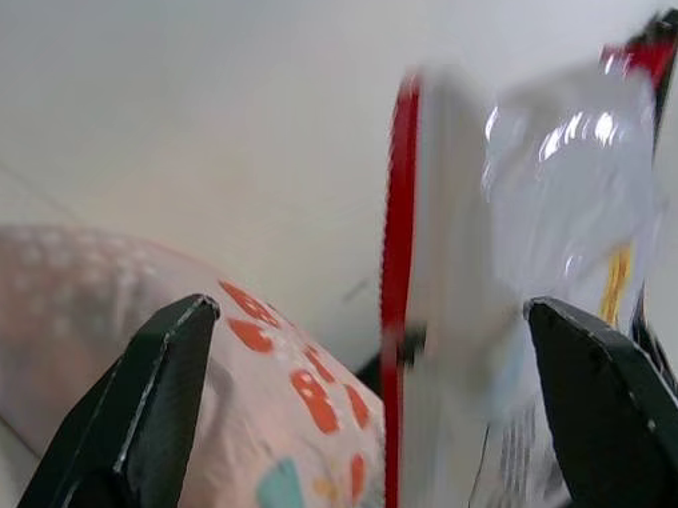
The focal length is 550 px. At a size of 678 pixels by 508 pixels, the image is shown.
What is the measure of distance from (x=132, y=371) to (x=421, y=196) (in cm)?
5.7

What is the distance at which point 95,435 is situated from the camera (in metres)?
0.07

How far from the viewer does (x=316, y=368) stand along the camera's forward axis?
1.873ft

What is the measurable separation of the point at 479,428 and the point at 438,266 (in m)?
0.04

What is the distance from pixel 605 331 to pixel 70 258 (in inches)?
16.65

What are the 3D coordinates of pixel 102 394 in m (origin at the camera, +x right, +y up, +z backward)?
(-0.034, -0.020, -0.078)

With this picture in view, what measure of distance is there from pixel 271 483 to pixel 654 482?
0.32 m

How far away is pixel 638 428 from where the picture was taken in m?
0.07

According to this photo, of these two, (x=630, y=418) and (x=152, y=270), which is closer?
(x=630, y=418)

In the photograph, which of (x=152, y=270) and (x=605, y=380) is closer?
(x=605, y=380)

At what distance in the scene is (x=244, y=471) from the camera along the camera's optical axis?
35.0cm

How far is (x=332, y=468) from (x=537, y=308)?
39.4 cm

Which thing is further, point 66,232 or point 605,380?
point 66,232

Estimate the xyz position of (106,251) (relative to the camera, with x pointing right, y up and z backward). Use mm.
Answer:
(-191, 2, -445)

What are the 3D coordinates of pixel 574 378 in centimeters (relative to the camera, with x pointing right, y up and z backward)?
(4.1, -2.1, -9.4)

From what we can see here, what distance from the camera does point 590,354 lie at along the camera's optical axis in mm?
88

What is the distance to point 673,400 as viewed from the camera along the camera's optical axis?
0.247 ft

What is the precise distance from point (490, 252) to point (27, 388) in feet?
1.25

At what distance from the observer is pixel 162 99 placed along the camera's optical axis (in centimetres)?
85.9

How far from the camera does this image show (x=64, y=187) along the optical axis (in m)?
0.86

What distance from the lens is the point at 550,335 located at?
0.10 metres
